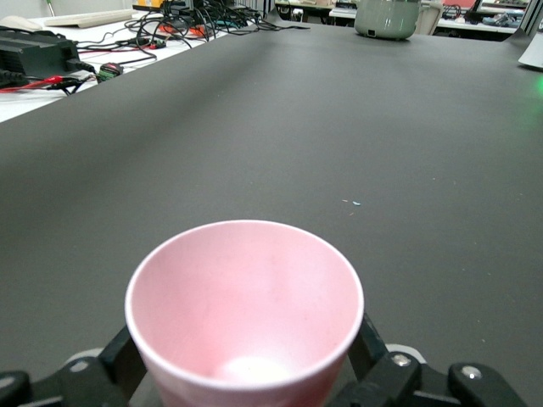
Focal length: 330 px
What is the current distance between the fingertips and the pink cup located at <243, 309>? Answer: 0.5 inches
